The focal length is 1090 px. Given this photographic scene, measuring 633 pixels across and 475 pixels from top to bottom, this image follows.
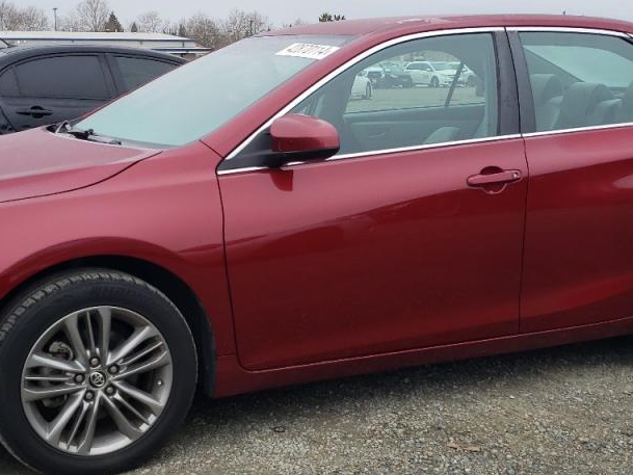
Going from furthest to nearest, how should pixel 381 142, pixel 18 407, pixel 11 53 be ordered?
pixel 11 53 > pixel 381 142 > pixel 18 407

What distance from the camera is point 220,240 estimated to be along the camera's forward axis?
3.94 m

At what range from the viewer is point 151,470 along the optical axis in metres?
3.90

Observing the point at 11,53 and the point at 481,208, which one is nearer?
the point at 481,208

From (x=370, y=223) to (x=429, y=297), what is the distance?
421mm

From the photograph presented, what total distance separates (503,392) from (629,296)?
705 mm

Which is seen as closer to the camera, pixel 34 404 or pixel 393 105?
pixel 34 404

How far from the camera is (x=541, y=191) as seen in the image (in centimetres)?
452

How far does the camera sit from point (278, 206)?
13.3 feet

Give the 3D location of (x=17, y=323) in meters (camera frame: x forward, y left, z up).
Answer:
(3.60, 0.99, -0.29)

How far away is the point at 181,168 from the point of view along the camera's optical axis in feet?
13.1

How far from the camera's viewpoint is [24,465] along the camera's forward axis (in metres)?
3.80

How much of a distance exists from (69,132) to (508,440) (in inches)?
91.0

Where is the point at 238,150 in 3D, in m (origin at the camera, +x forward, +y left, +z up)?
(4.08, 0.29, 0.32)

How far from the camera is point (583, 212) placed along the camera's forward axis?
4.62 meters

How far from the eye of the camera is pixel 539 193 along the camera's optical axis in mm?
4522

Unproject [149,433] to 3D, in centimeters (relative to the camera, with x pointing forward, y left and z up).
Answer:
(388, 60, -70)

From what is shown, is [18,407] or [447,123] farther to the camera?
[447,123]

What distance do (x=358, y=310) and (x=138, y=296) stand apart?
35.3 inches

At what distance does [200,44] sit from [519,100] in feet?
158

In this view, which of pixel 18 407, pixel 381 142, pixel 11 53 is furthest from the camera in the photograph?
pixel 11 53

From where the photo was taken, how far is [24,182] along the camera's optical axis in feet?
12.6

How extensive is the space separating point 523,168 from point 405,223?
0.60 m
